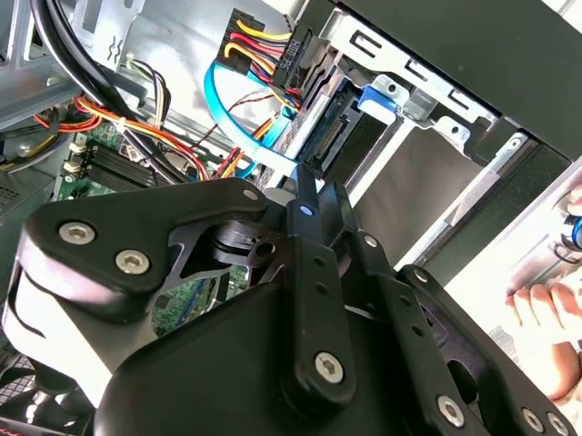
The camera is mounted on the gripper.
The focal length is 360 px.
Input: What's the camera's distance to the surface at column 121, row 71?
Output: ~0.297m
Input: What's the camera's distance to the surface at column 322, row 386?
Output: ~0.060m
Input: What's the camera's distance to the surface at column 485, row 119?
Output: ~0.152m
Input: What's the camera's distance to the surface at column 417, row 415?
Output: ~0.065m
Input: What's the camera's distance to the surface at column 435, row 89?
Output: ~0.143m
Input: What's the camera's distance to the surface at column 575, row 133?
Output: ~0.146m
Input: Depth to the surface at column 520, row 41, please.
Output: ~0.130m
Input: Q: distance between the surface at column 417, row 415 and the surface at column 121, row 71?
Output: ~0.324m
